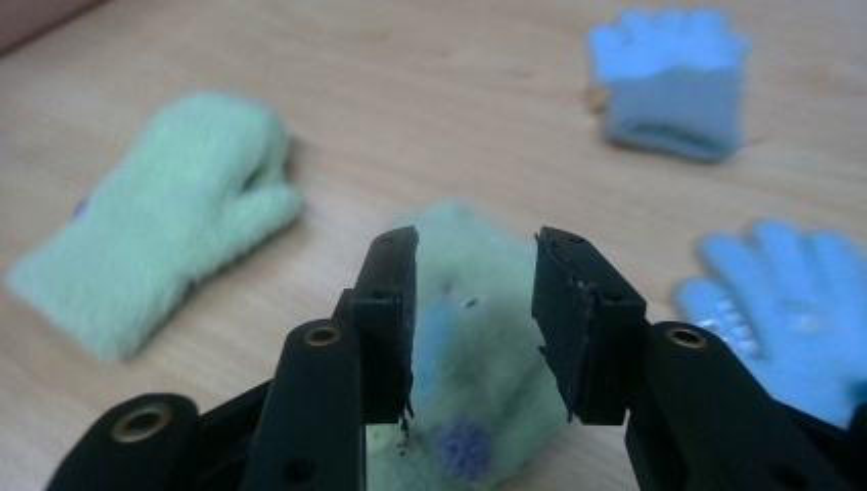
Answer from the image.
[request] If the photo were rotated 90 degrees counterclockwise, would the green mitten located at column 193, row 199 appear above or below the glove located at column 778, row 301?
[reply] below
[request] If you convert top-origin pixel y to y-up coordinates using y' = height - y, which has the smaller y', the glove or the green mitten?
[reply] the glove
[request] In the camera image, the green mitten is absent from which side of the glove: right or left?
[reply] right
